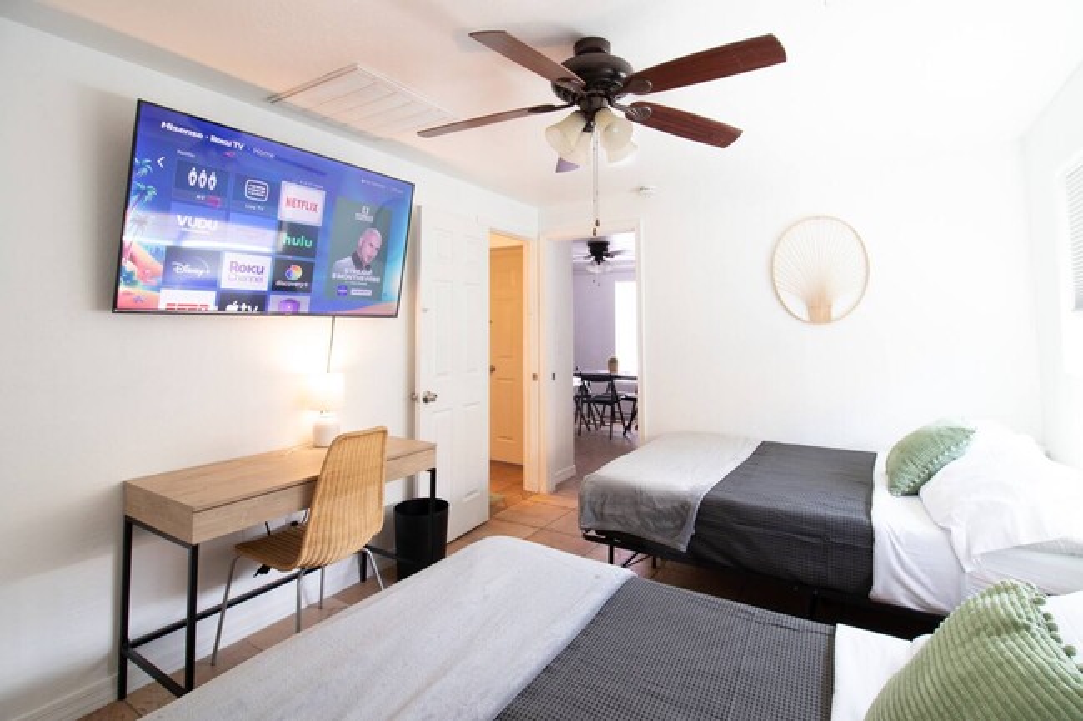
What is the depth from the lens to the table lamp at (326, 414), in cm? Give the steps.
Edge pixels: (326, 372), (326, 447)
Real size across the line of sight ≈ 38.1 cm
Size in the image = 447 − 372 = 75 px
Focal length ≈ 510 px
Depth = focal length × real size ÷ size in the image = 510 × 38.1 ÷ 75 = 259.1 cm
